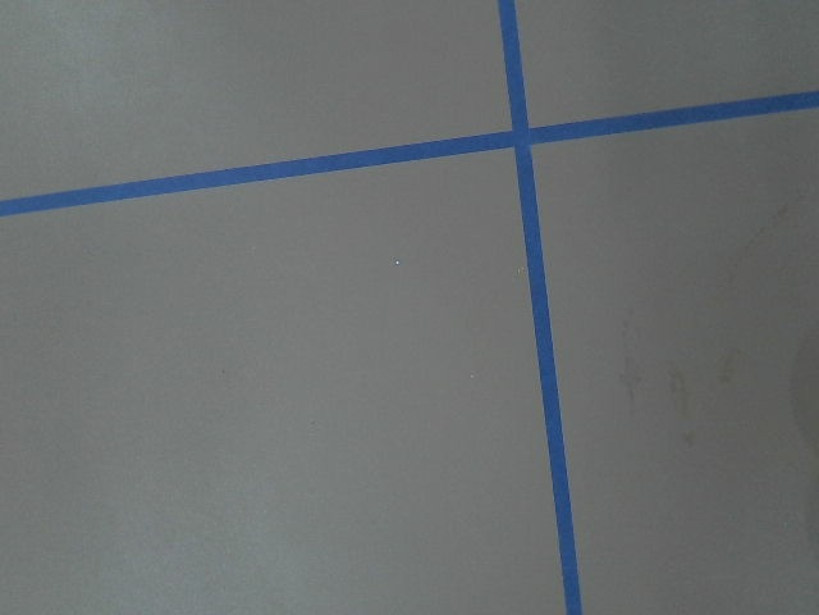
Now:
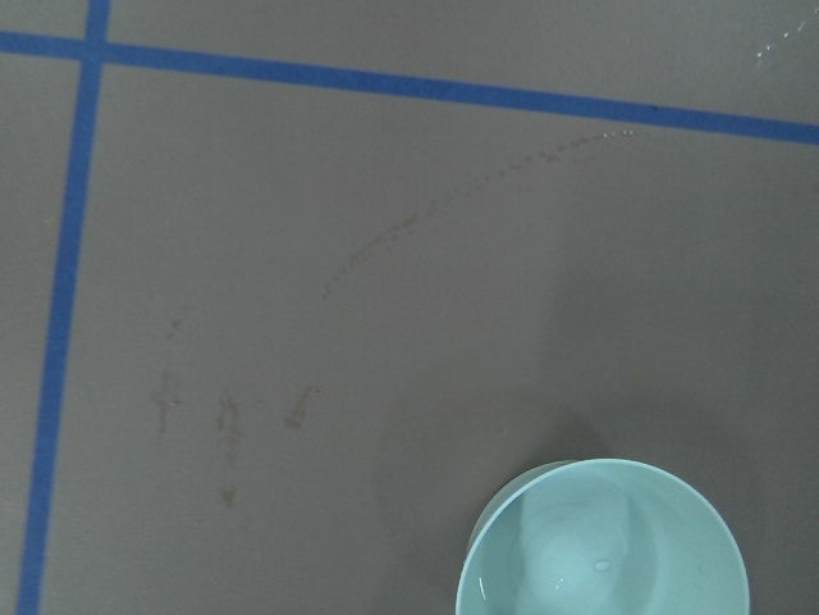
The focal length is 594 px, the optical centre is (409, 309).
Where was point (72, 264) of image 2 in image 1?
[543, 297]
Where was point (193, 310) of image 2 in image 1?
[636, 311]
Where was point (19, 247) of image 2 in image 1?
[503, 294]
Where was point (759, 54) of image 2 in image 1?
out of view
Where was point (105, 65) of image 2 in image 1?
[531, 146]
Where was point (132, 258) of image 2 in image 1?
[584, 283]
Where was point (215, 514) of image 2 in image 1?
[682, 453]
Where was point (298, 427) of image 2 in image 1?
[729, 379]
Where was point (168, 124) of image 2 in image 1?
[589, 180]
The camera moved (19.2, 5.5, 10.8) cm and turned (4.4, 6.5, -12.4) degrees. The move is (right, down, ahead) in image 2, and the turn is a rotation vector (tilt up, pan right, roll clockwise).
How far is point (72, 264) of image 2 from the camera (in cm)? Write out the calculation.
Same point in image 1: (543, 297)
Lens distortion: small
With the camera's turn undone = (543, 297) rotated by (-4.4, -6.5, 12.4) degrees = (469, 364)
Parallax in x = 469 - 72 = 397 px
Pixels from centre = 469 - 409 = 60 px
Depth = (focal length · move right - pixels from centre · move ahead) / parallax = (594 · 19.2 - 60 · 10.8) / 397 = (11404.8 - 648) / 397 = 10756.8 / 397 = 27.1 cm
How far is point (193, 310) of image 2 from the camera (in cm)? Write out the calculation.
Same point in image 1: (636, 311)
Lens distortion: small
With the camera's turn undone = (636, 311) rotated by (-4.4, -6.5, 12.4) degrees = (553, 396)
Parallax in x = 553 - 193 = 360 px
Pixels from centre = 553 - 409 = 144 px
Depth = (focal length · move right - pixels from centre · move ahead) / parallax = (594 · 19.2 - 144 · 10.8) / 360 = (11404.8 - 1555.2) / 360 = 9849.6 / 360 = 27.4 cm
